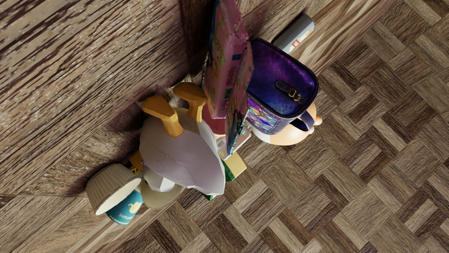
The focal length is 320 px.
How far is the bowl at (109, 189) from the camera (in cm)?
69.1
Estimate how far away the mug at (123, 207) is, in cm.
90.7
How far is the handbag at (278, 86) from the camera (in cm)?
74.0
